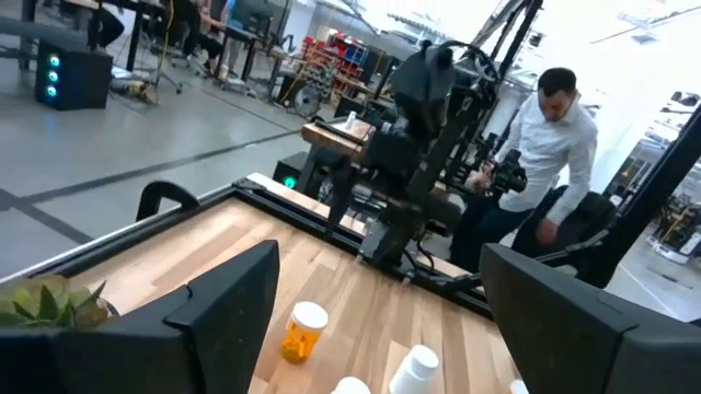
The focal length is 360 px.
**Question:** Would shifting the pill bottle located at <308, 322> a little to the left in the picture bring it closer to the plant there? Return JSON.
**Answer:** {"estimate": "yes"}

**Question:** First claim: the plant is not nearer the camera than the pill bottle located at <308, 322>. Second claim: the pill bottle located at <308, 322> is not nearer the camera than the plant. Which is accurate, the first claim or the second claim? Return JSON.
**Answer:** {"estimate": "the second claim"}

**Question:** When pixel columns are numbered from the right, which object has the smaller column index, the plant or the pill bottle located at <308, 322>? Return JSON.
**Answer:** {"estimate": "the pill bottle"}

